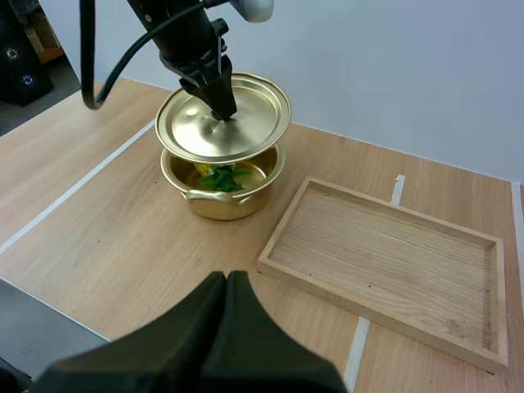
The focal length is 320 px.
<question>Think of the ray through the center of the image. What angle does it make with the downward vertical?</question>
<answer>42 deg.</answer>
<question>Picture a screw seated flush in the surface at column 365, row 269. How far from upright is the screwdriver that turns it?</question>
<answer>0 deg.</answer>
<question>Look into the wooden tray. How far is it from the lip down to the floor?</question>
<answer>16 mm.</answer>
